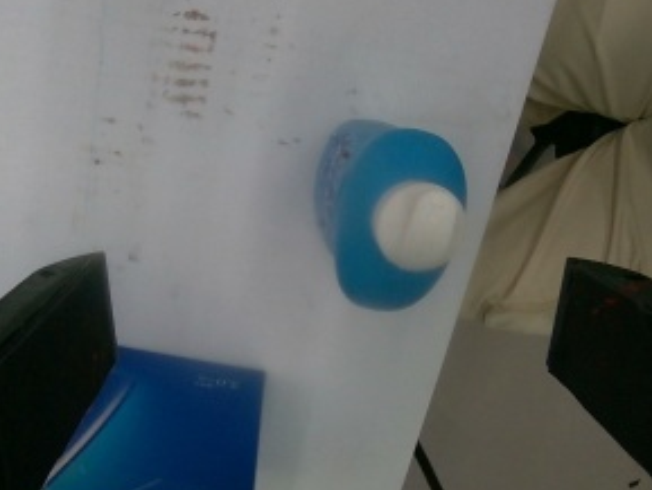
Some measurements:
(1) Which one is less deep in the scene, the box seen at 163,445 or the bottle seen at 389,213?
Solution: The bottle.
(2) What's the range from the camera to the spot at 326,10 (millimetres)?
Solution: 341 millimetres.
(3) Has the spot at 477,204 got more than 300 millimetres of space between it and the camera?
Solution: Yep.
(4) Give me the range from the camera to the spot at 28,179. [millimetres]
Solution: 345 millimetres.
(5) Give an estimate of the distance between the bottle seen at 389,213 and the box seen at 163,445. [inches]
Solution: 8.2 inches.
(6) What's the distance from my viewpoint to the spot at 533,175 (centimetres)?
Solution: 55.1 centimetres.
